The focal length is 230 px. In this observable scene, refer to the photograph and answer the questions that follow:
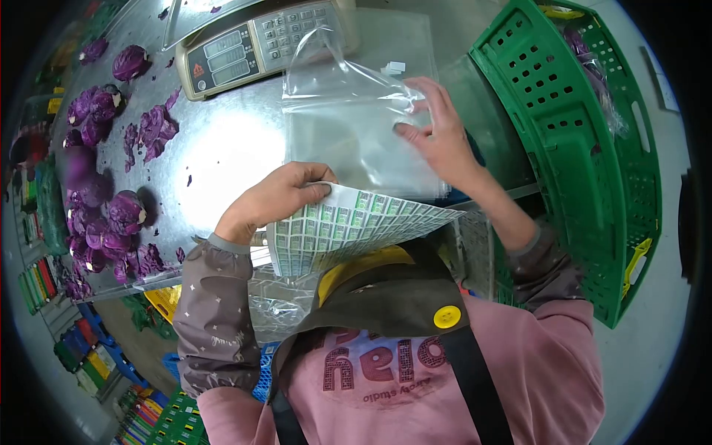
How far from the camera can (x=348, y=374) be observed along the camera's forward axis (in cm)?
18.2

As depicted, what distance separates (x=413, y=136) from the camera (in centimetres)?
22.0

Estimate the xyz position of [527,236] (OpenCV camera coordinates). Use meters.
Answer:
(0.221, 0.011, 0.218)

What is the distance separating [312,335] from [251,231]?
0.452ft

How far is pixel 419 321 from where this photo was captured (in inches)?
6.95

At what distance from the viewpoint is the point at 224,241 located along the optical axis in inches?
8.07

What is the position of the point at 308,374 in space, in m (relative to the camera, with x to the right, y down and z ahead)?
(-0.042, 0.153, 0.198)

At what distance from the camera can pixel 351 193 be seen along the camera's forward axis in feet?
0.888

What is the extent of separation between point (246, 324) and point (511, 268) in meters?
0.357

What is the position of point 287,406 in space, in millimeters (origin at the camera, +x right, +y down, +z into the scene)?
(-60, 174, 165)

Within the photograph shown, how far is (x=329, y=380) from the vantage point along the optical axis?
0.181 meters

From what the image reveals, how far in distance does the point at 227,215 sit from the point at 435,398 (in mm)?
254

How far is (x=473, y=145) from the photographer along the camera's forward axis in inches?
13.77

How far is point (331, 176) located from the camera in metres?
0.268

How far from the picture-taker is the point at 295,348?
23.5 cm
